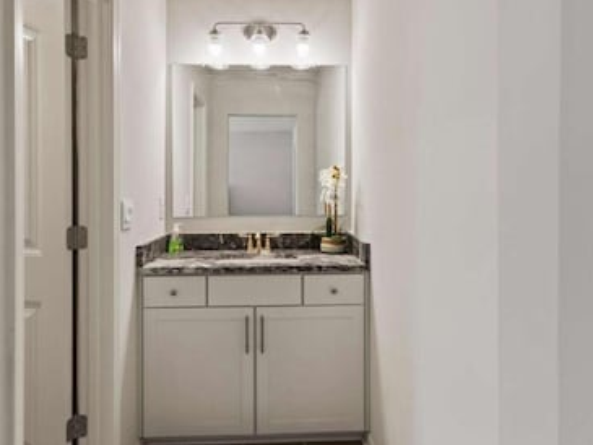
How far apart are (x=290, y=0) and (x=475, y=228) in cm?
259

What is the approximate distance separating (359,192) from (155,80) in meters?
1.33

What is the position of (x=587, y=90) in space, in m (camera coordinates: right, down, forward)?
(0.45, -0.21, 0.81)

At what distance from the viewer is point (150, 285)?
8.82ft

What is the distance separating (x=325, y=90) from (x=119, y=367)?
6.75 feet

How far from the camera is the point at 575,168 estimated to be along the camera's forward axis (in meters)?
0.82

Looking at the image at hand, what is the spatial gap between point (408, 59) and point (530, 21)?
3.30 ft

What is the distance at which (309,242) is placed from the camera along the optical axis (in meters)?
3.41

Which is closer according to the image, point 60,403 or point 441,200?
point 441,200

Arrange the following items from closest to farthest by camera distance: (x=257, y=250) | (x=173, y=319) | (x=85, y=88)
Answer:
1. (x=85, y=88)
2. (x=173, y=319)
3. (x=257, y=250)

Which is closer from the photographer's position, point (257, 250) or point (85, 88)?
point (85, 88)

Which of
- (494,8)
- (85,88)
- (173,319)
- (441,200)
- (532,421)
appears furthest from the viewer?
(173,319)

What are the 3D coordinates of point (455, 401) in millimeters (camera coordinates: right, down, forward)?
(405, 453, 1386)

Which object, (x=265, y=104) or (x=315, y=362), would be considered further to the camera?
(x=265, y=104)

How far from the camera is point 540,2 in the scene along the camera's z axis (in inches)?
33.0

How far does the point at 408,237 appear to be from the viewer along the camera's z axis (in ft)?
6.11

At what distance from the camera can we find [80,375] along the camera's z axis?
2.21m

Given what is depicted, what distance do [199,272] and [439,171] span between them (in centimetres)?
159

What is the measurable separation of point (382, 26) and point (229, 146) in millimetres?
1423

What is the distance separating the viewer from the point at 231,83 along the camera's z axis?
134 inches

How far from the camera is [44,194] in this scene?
2.16m

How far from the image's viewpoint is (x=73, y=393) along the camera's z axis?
2.21 m

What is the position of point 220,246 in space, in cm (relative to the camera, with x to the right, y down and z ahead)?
(-49, 14, 340)
